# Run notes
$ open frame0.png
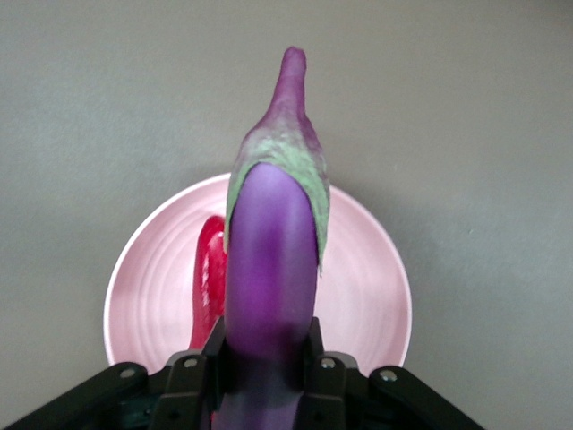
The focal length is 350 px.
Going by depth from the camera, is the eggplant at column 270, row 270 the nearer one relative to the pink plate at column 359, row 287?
yes

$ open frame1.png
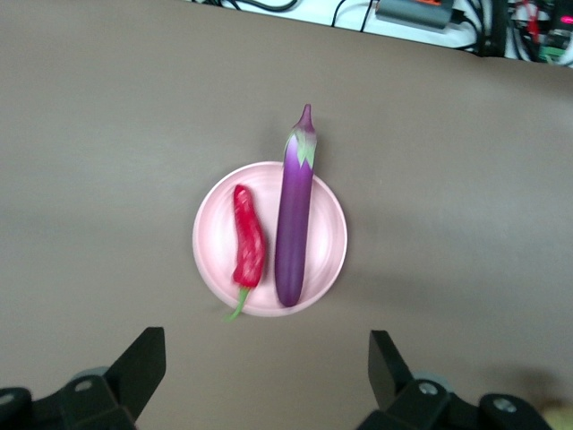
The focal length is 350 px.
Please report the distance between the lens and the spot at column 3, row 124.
470 mm

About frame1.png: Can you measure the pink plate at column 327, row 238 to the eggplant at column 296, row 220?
66 mm

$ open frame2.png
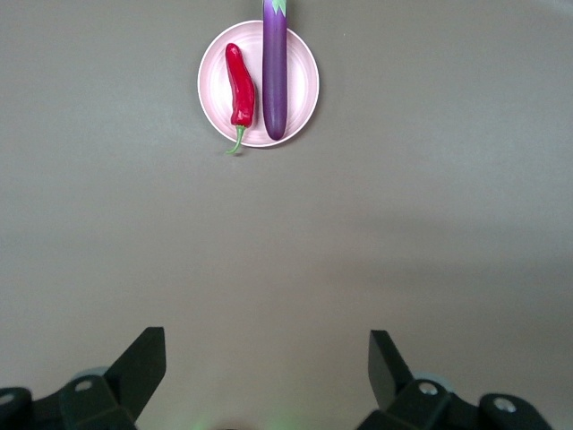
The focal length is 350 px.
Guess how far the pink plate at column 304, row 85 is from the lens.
574 mm

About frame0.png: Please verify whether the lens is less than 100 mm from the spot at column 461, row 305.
no

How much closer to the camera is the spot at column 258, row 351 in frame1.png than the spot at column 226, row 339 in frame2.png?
170 mm

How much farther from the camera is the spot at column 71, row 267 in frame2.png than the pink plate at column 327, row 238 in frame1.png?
175 mm

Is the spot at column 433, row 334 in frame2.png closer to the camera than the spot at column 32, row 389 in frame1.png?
no

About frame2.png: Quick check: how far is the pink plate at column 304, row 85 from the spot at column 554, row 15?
422 mm

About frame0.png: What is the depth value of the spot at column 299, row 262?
114 mm

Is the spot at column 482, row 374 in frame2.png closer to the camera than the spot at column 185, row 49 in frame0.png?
no

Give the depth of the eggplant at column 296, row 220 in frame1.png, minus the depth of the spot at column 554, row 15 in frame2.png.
-146 mm

